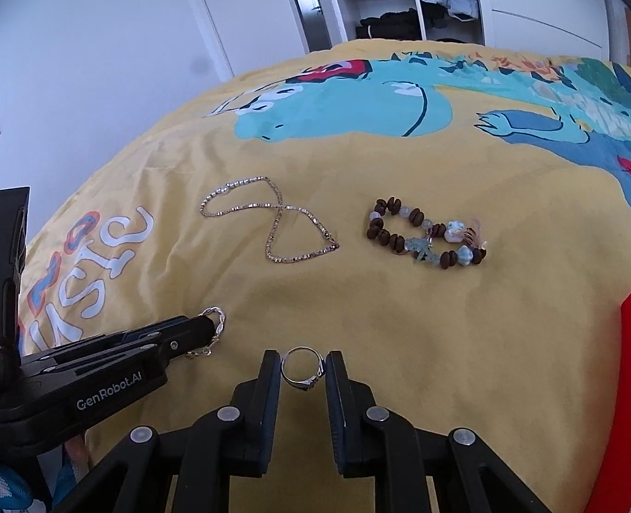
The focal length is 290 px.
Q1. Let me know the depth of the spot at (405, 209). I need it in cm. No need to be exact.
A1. about 19 cm

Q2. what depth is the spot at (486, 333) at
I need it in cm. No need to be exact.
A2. about 12 cm

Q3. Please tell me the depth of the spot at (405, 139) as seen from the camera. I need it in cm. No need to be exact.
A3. about 25 cm

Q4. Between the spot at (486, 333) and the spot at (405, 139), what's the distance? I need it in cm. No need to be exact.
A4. about 20 cm

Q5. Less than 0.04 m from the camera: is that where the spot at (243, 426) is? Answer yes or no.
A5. no

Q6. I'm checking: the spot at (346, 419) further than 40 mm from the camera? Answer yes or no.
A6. yes

